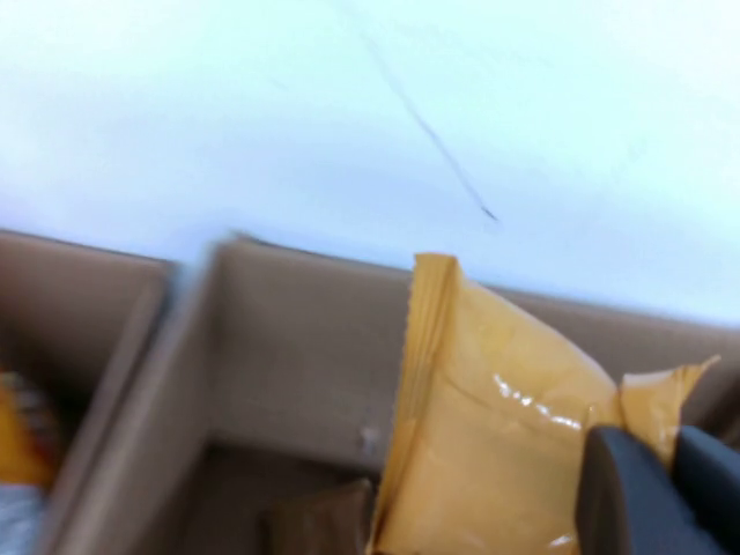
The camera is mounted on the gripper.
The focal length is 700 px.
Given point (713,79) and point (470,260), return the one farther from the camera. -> point (470,260)
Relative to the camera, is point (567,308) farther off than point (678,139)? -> Yes
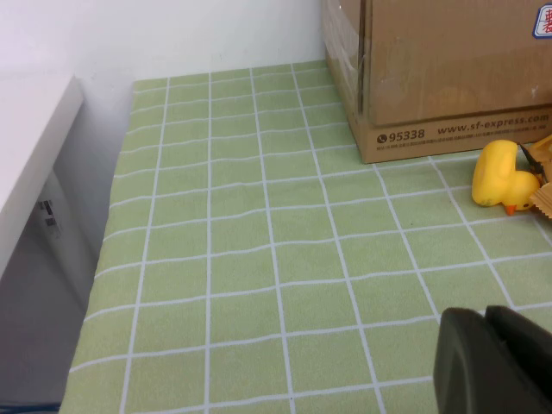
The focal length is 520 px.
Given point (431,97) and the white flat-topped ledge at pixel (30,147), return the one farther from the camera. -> white flat-topped ledge at pixel (30,147)
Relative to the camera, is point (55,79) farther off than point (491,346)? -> Yes
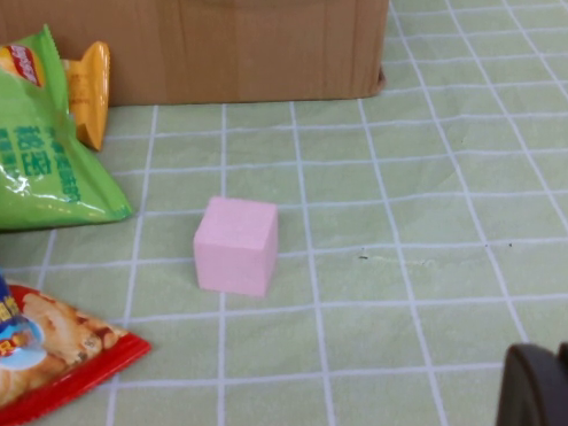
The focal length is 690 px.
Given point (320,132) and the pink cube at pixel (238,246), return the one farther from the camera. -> point (320,132)
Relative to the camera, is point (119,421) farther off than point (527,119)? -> No
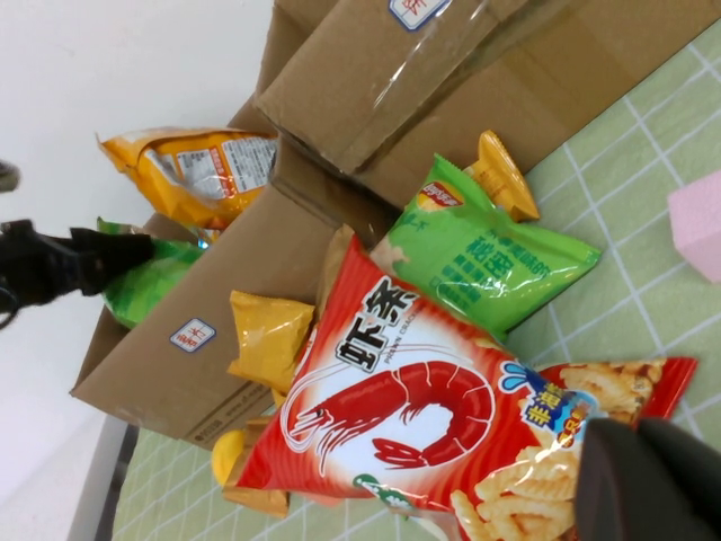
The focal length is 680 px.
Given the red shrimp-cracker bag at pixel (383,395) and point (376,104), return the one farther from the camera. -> point (376,104)
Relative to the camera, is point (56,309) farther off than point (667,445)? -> Yes
